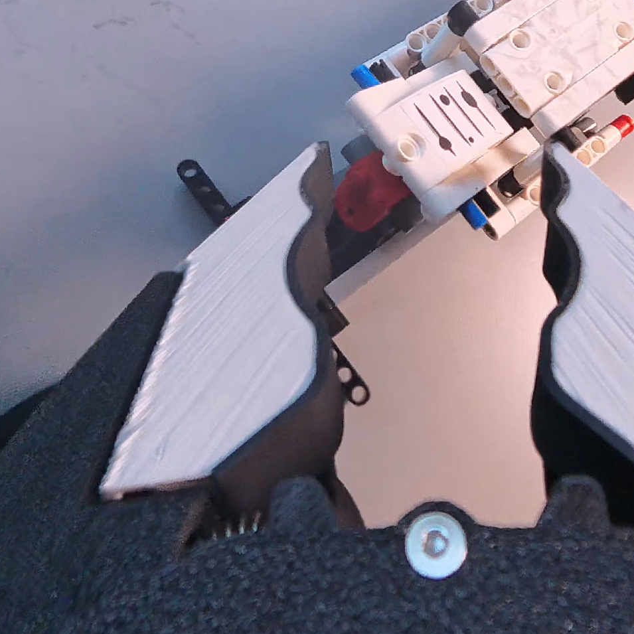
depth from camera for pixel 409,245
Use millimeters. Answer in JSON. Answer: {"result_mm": 210}
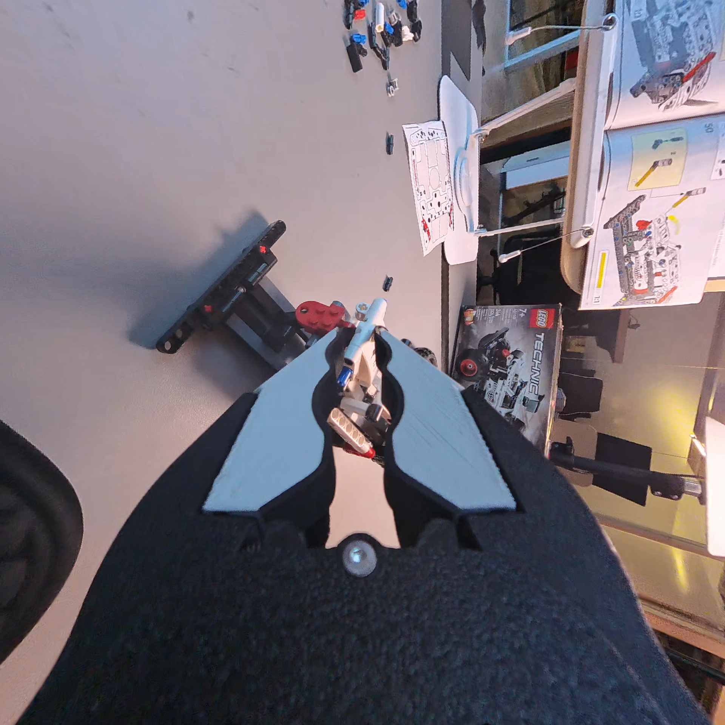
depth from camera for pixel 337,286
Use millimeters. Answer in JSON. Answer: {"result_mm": 251}
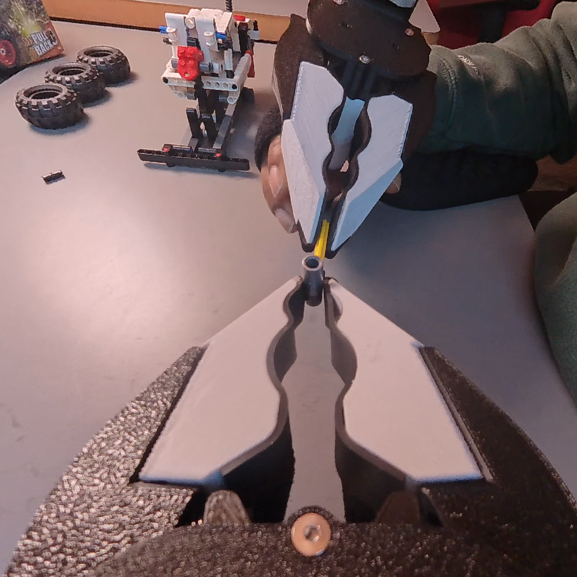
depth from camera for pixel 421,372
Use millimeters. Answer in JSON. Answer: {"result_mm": 84}
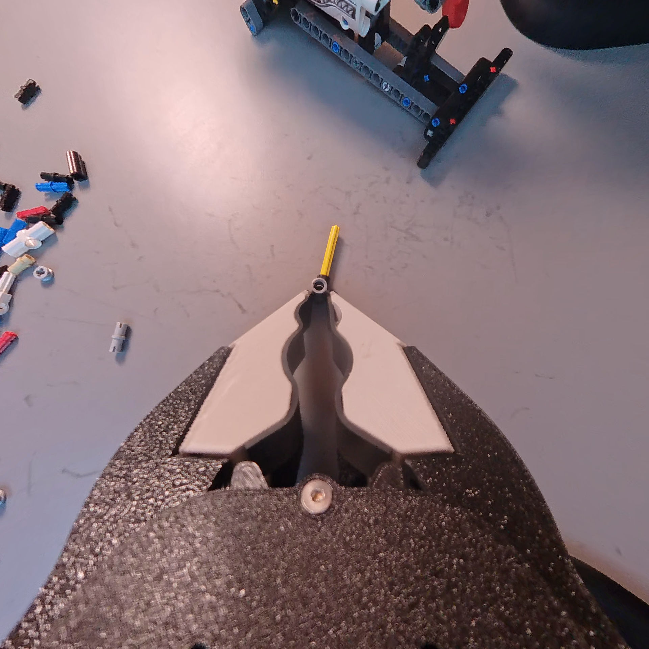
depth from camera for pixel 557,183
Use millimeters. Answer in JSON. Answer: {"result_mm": 171}
